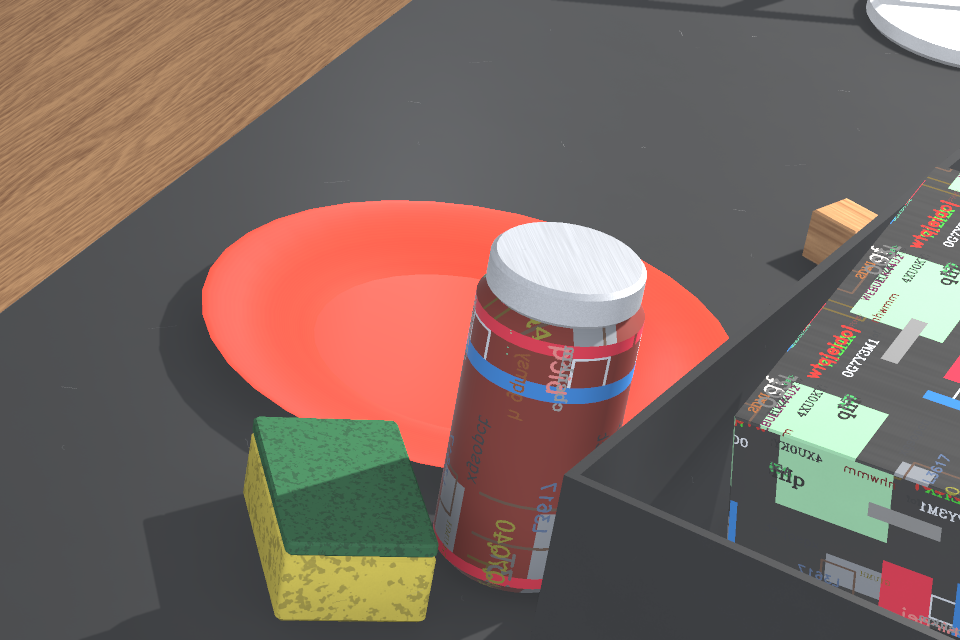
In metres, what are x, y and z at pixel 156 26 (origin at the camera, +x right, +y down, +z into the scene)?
(-0.323, -0.293, 3.183)

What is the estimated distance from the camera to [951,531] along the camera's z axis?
3.649 ft

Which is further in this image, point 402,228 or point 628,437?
point 402,228

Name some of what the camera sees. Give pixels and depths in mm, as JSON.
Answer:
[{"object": "jar", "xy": [535, 393], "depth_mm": 1200}]

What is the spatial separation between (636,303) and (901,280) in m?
0.100

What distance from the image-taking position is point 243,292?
4.589ft

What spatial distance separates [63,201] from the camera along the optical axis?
2829 millimetres

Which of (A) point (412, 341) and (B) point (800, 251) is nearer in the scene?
(A) point (412, 341)

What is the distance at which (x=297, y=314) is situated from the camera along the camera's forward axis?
1.401 meters

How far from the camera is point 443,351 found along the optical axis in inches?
55.10

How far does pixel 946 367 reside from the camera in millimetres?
1158

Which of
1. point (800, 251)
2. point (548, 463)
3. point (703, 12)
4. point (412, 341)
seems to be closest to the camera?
point (548, 463)

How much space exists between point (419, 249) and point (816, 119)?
310mm

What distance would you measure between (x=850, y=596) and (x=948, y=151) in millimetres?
655

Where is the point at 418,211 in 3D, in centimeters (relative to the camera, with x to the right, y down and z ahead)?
(-2.9, -5.1, 149.0)

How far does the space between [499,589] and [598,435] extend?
7.9 cm

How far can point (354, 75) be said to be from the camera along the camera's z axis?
1644 mm

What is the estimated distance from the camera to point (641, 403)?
137.9cm
